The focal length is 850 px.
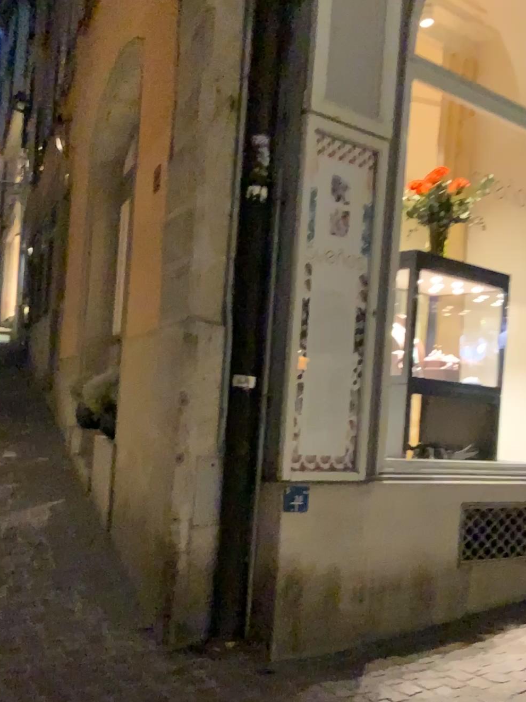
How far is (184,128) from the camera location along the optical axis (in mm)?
4067

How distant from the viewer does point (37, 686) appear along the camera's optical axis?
2.96m

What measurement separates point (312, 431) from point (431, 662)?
3.78 feet

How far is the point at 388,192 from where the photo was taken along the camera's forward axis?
404 cm

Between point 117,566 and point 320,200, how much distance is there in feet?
7.24

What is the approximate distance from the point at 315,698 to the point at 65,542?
212cm

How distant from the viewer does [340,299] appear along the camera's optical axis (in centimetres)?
392

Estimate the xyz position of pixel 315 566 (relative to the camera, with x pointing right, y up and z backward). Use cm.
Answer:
(24, -97, -377)

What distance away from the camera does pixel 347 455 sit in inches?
156

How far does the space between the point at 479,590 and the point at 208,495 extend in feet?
6.00

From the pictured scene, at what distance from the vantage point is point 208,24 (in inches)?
155

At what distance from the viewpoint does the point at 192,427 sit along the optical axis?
12.1ft

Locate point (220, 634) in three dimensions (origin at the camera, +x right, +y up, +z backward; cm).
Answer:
(-19, -124, -365)

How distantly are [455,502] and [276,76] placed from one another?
7.66ft

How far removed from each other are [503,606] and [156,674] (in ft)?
7.59

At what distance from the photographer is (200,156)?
3917 millimetres

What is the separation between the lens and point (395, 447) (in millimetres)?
4490

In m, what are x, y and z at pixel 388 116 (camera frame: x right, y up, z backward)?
(0.59, 1.10, -4.05)
